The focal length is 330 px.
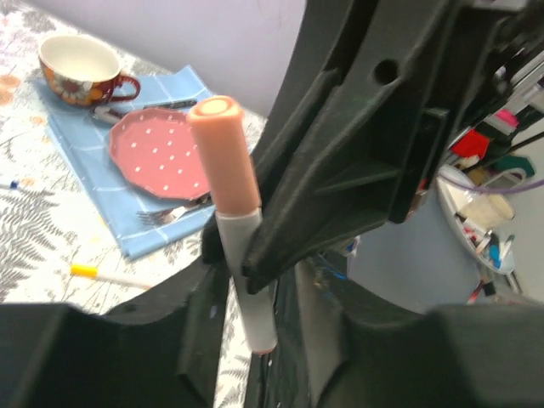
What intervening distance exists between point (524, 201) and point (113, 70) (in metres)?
2.68

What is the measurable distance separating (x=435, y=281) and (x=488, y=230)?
0.26 m

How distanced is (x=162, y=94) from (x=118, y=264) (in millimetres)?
366

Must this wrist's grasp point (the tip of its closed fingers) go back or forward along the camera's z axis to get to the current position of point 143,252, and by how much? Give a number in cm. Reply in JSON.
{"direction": "forward", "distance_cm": 30.0}

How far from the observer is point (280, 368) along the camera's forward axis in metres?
0.45

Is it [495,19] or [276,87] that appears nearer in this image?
[495,19]

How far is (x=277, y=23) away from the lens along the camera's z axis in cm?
64.2

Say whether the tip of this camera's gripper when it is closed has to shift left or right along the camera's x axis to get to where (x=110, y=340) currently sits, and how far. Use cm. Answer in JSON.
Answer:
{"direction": "left", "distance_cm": 1.9}

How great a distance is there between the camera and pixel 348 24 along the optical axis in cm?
11.6

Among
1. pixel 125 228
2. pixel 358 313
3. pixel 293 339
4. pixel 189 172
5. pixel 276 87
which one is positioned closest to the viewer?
pixel 358 313

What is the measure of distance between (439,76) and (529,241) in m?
2.60

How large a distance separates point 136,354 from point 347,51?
0.381ft

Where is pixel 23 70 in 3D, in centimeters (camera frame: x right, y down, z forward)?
(-39.8, -22.4, 54.2)

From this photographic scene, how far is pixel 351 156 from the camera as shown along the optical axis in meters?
0.13

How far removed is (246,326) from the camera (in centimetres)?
14.1

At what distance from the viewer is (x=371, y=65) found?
10.9 cm

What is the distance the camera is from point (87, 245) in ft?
1.42

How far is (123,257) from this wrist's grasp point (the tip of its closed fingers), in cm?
35.2

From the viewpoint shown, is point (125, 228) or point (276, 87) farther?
point (276, 87)

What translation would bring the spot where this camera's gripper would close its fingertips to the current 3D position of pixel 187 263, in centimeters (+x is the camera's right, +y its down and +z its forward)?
(-11.0, 6.3, 32.9)

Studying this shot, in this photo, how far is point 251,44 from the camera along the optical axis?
678 millimetres

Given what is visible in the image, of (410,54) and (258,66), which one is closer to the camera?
(410,54)

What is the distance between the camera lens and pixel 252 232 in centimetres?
10.3

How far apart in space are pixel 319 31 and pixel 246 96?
674mm

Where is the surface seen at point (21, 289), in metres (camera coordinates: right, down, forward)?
(-0.277, 0.093, 0.374)

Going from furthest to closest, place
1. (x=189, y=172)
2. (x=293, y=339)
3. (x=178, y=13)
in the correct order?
(x=178, y=13) → (x=189, y=172) → (x=293, y=339)

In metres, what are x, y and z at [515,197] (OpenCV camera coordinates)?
(1.779, -0.067, 2.340)
